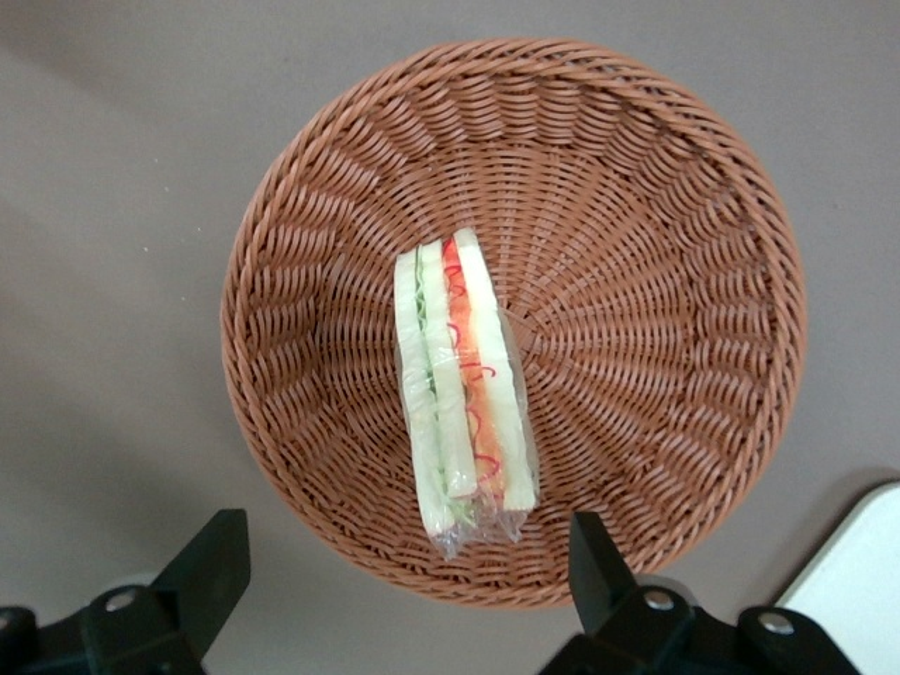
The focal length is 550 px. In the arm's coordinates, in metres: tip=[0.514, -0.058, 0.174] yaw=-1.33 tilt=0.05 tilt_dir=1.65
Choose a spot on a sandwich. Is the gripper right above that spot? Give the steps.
Sandwich: at (463, 387)
Spot straight below the gripper: (432, 442)
Offset right in the image ≈ 0.014 m
Offset up in the image ≈ 0.022 m
Image right, in the arm's axes = (cos(yaw), sin(yaw)) = (cos(-1.33), sin(-1.33)) = (0.238, -0.971)
Image up, in the arm's axes = (-sin(yaw), cos(yaw)) = (0.971, 0.238)
Move = offset right × image right + offset up × image up = 0.014 × (0.238, -0.971) + 0.022 × (0.971, 0.238) = (0.025, -0.008) m
Goal = tip + move = (0.514, -0.058) + (0.025, -0.008) = (0.539, -0.066) m
Distance to move = √(0.025² + (-0.008)²) = 0.026 m
Lined up (within 0.02 m)? 0.026 ≥ 0.02, so no
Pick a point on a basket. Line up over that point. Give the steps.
Basket: at (661, 281)
Spot straight below the gripper: (432, 442)
Offset right in the image ≈ 0.123 m
Offset up in the image ≈ 0.064 m
Image right, in the arm's axes = (cos(yaw), sin(yaw)) = (cos(-1.33), sin(-1.33)) = (0.238, -0.971)
Image up, in the arm's axes = (-sin(yaw), cos(yaw)) = (0.971, 0.238)
Move = offset right × image right + offset up × image up = 0.123 × (0.238, -0.971) + 0.064 × (0.971, 0.238) = (0.091, -0.104) m
Goal = tip + move = (0.514, -0.058) + (0.091, -0.104) = (0.605, -0.162) m
Distance to move = √(0.091² + (-0.104)²) = 0.138 m
Lined up already (within 0.02 m)? 0.138 ≥ 0.02, so no
